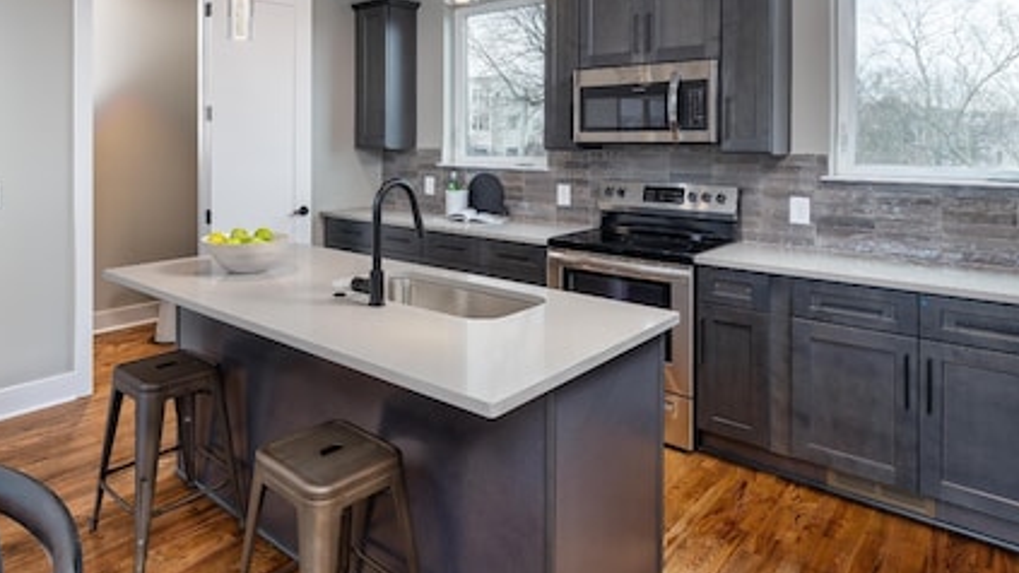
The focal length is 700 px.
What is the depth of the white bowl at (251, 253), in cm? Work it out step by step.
Edge pixels: (204, 250), (289, 250)
Physical size ~ 30.4 cm
Size in pixels = 289 - 204 = 85 px
Distance = focal length * physical size / size in pixels = 700 * 30.4 / 85 = 250.4 cm
